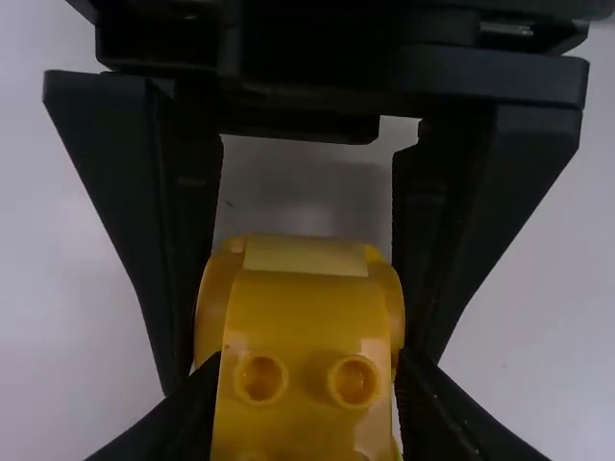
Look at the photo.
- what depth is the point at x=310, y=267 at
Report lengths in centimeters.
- 8.8 centimeters
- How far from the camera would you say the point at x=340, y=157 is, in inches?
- 5.9 inches
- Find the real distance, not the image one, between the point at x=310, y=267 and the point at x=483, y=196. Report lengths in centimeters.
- 4.1 centimeters
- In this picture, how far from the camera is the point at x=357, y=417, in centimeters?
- 7.2 centimeters
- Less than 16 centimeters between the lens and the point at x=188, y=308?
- Yes
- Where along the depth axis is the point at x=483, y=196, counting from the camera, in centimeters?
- 7.7 centimeters
